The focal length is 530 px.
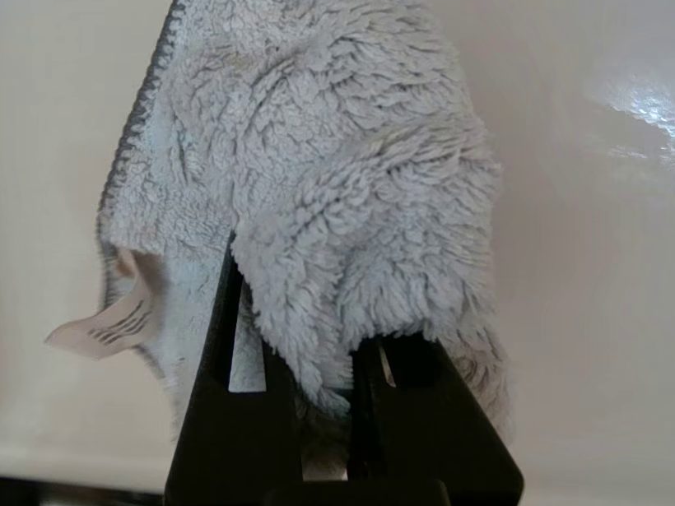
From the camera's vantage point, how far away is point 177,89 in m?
0.106

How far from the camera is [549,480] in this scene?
19.0 centimetres

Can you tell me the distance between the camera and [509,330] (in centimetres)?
18.5

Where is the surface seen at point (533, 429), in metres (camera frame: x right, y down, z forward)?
(0.065, 0.059, 0.189)

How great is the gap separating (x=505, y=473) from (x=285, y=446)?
28mm

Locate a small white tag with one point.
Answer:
(107,327)

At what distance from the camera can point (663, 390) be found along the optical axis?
18.1 centimetres

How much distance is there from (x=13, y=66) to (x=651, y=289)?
0.783ft

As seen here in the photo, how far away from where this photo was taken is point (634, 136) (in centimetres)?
16.9

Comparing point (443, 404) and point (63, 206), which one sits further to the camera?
point (63, 206)

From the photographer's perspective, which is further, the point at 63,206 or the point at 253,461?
the point at 63,206

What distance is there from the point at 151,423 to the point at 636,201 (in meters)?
0.190

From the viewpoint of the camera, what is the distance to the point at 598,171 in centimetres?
17.2

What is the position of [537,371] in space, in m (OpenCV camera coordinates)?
(0.065, 0.039, 0.186)

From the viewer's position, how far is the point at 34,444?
221 millimetres

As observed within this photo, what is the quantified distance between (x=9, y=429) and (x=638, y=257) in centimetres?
25.6

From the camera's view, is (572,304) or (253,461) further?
(572,304)

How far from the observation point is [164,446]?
8.32 inches
